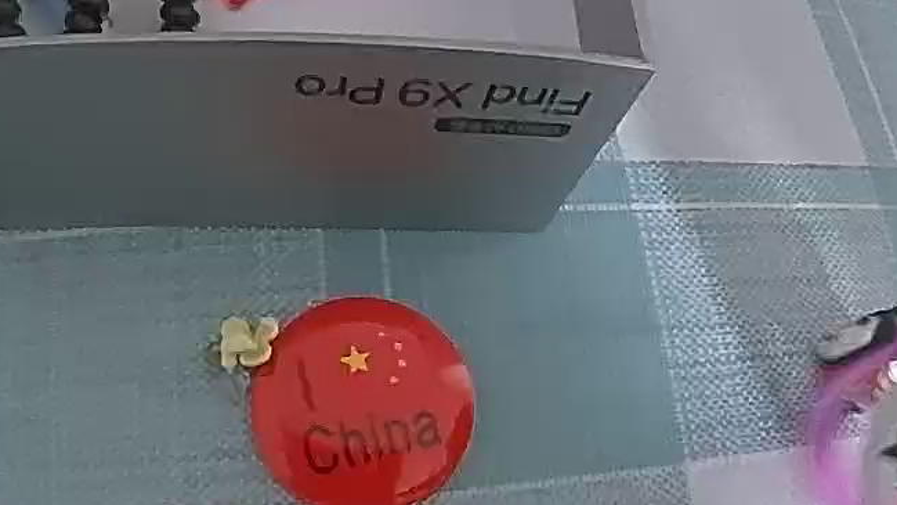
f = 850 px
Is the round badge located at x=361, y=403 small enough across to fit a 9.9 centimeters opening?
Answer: Yes.
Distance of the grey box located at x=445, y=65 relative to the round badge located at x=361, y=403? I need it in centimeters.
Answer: 6.5
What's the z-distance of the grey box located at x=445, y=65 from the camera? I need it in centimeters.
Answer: 12.2
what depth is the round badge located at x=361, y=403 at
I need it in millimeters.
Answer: 157
